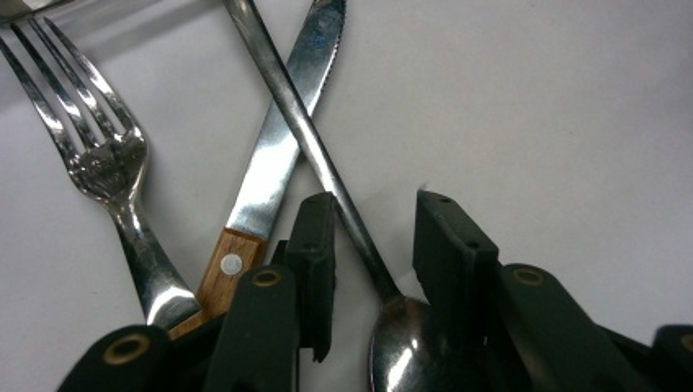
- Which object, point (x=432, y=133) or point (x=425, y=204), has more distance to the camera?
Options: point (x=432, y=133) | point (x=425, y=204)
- point (x=432, y=133)
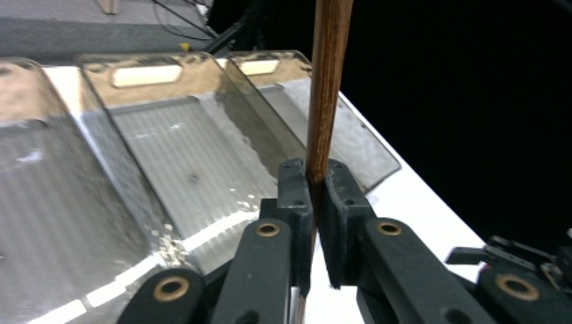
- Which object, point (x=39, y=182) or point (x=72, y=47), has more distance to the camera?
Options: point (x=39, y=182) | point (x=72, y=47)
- point (x=72, y=47)
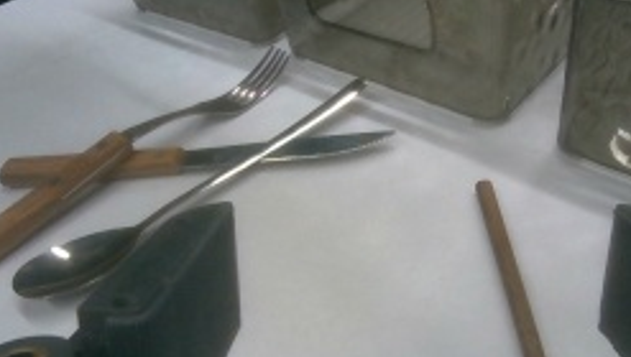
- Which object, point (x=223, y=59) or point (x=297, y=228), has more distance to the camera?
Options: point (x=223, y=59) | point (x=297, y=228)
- point (x=223, y=59)
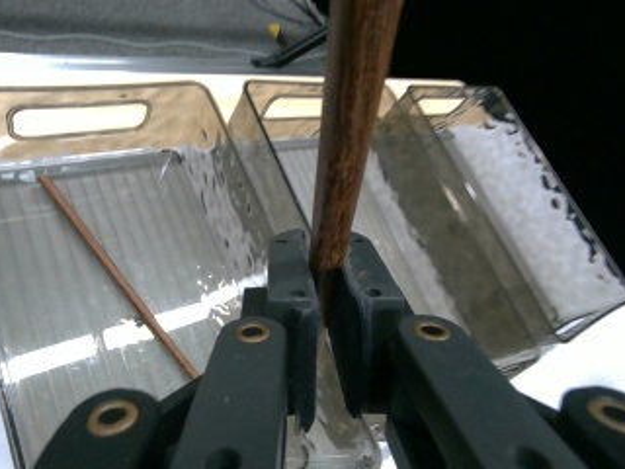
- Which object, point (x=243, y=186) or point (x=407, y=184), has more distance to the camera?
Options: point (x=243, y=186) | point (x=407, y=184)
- point (x=407, y=184)
